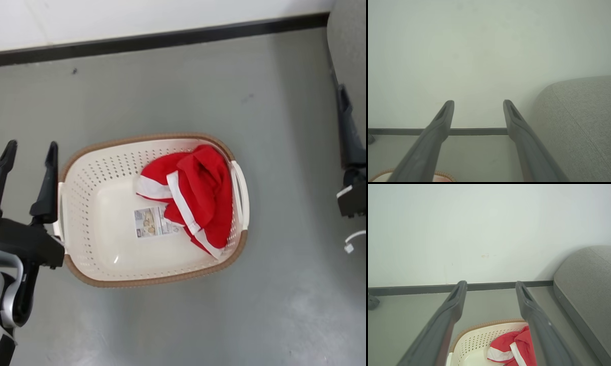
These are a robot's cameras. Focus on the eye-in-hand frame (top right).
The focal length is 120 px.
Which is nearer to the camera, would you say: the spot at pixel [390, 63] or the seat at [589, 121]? the seat at [589, 121]
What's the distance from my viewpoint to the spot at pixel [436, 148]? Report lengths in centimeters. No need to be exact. 7 cm
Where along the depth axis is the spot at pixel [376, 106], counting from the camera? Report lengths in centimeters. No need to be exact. 55 cm
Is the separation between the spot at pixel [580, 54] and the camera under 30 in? yes
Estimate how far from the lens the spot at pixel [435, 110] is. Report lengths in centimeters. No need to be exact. 54 cm
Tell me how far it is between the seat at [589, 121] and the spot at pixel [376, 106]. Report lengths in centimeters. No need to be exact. 80 cm
